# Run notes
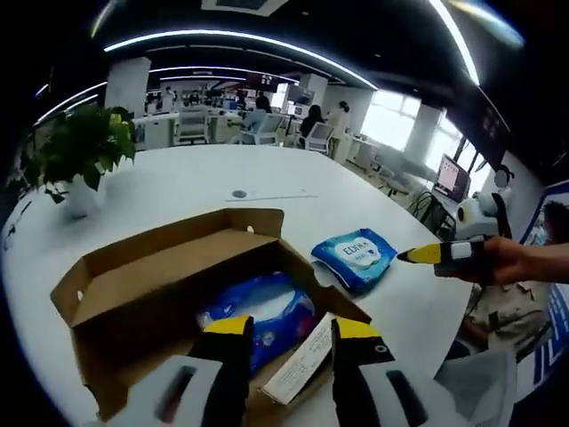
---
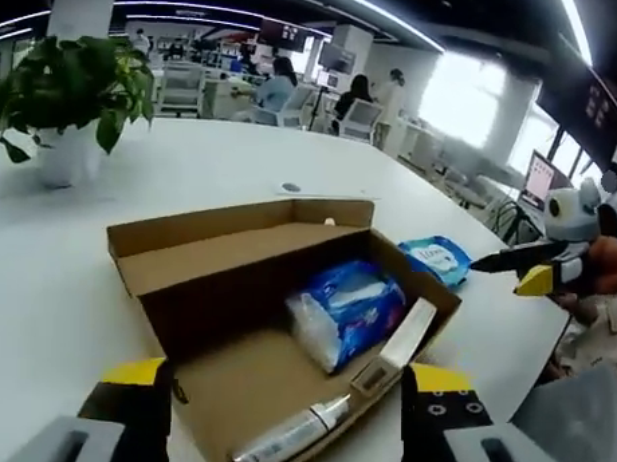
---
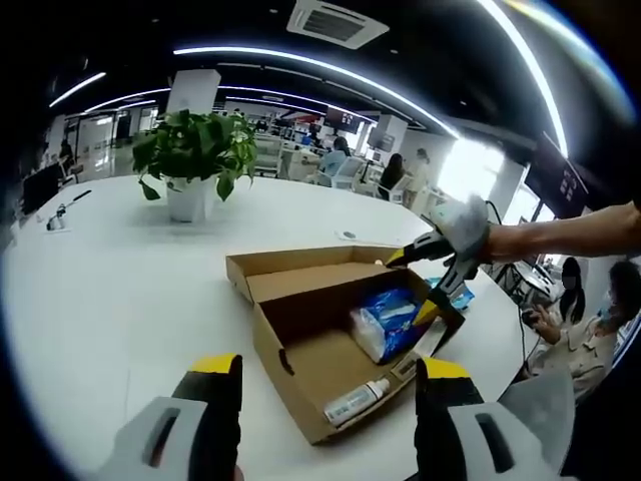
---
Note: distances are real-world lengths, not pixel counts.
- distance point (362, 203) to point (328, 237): 51.8 cm
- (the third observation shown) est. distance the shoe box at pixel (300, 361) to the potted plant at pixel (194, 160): 43.3 cm
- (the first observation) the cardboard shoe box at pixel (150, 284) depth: 14.9 cm
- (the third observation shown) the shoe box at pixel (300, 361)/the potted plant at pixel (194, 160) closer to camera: The shoe box
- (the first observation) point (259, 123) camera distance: 215.4 cm
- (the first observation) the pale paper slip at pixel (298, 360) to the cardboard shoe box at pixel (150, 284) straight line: 16.8 cm
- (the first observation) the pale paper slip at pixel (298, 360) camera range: 14.8 cm
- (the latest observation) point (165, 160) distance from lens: 30.0 cm
